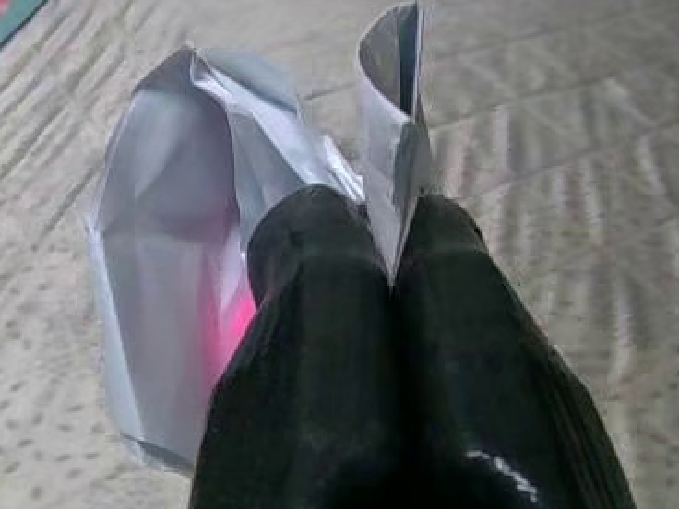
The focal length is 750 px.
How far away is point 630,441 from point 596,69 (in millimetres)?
447

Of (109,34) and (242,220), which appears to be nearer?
(242,220)

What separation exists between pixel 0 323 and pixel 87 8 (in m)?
0.434

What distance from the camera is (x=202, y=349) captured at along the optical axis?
12.8 centimetres

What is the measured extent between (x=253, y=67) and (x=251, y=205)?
0.92 inches

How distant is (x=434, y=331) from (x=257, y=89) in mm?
65

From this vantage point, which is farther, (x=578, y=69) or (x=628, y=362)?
(x=578, y=69)

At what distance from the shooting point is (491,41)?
31.56 inches

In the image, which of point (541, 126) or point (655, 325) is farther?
point (541, 126)

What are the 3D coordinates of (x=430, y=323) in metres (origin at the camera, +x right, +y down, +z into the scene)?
(0.008, 0.006, 0.069)

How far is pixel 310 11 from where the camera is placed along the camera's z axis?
816 mm

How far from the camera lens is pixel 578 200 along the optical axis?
0.629m

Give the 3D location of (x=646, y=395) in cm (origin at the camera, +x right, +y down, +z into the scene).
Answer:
(19.5, 8.9, 49.7)

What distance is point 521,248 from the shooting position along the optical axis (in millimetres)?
583

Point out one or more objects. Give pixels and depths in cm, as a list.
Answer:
- crumpled white wrapper (181, 253): 13.1 cm

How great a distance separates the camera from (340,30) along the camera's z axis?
2.608 feet

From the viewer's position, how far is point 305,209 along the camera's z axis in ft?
0.290

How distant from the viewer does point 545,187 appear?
63.7 centimetres
